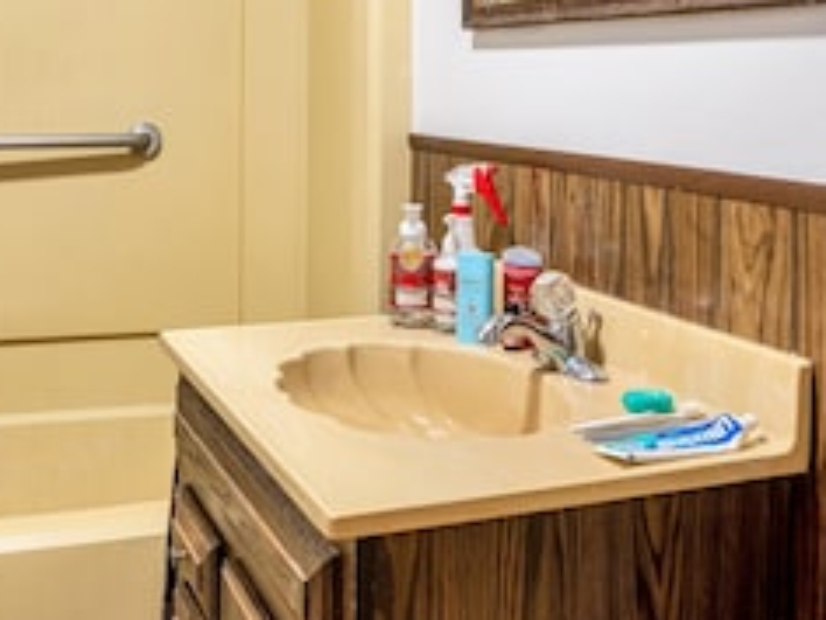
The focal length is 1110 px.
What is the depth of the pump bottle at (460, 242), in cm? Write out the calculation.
Opposite edges: (477, 161), (463, 339)
Actual size ≈ 27.4 cm
Apparent size = √((477 - 463)² + (339 - 161)²) = 179 px
Depth = focal length × actual size / apparent size = 1110 × 27.4 / 179 = 169.9 cm
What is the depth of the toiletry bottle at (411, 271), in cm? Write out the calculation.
Opposite edges: (415, 201), (407, 325)
Actual size ≈ 19.6 cm
Apparent size = √((415 - 407)² + (325 - 201)²) = 124 px
Depth = focal length × actual size / apparent size = 1110 × 19.6 / 124 = 175.5 cm
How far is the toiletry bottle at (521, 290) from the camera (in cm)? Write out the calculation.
Opposite edges: (528, 246), (518, 322)
Actual size ≈ 11.0 cm
Apparent size = √((528 - 518)² + (322 - 246)²) = 77 px
Depth = focal length × actual size / apparent size = 1110 × 11.0 / 77 = 158.6 cm
